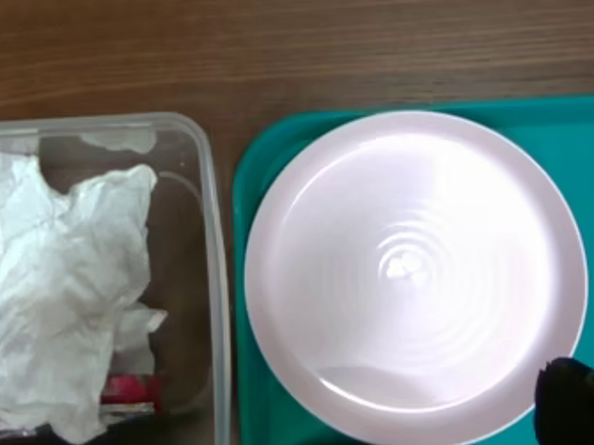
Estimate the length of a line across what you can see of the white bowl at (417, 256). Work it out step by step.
Real span ≈ 19.0 cm
Edge pixels: (311, 412), (516, 145)
Apparent span = √((516 - 311)² + (412 - 145)²) = 337 px
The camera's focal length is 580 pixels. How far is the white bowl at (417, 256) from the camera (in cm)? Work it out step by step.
Depth = focal length × real span / apparent span = 580 × 19.0 / 337 = 32.7 cm
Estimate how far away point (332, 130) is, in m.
0.330
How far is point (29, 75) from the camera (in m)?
0.375
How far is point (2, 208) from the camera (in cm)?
32.5
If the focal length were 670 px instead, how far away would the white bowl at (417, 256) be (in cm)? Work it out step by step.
Depth = focal length × real span / apparent span = 670 × 19.0 / 337 = 37.8 cm
